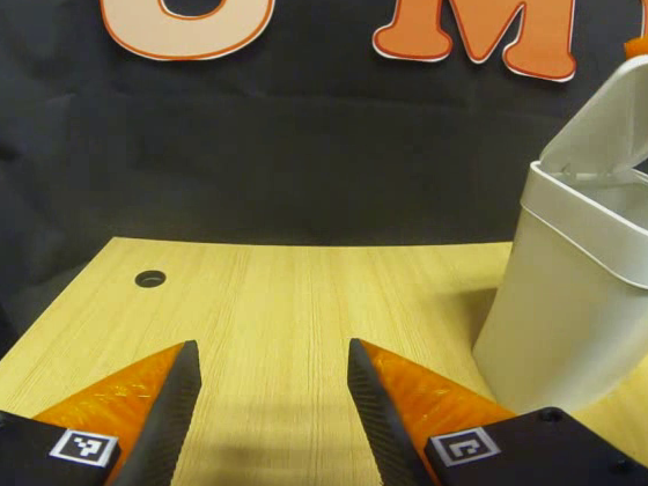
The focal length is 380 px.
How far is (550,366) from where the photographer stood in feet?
1.04

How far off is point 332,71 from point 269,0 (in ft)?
0.47

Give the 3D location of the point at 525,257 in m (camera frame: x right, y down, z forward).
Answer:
(0.227, 0.026, 0.373)

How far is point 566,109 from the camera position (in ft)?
1.70

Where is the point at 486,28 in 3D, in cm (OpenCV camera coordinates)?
(25.5, -33.8, 41.9)

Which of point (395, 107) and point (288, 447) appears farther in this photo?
point (395, 107)

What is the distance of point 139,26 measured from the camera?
0.37m

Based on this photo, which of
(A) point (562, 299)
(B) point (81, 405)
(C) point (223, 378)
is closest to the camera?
(B) point (81, 405)

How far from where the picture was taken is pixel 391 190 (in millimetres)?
614

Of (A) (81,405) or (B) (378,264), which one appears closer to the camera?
(A) (81,405)

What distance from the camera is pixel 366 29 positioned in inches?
16.47

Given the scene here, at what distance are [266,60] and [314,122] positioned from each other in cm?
12.5

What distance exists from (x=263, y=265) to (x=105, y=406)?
58.8cm

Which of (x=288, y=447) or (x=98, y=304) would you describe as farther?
(x=98, y=304)

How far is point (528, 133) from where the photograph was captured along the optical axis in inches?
21.74

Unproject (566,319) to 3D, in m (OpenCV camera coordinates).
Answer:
(0.235, 0.093, 0.297)

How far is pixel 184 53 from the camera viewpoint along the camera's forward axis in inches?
16.07

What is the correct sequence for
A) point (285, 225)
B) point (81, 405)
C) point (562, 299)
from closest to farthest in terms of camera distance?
point (81, 405) < point (562, 299) < point (285, 225)

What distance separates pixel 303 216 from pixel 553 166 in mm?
414

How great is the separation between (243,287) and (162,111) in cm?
35.4

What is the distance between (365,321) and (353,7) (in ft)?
1.72

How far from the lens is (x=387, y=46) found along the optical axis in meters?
0.44

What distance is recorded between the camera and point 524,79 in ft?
1.58
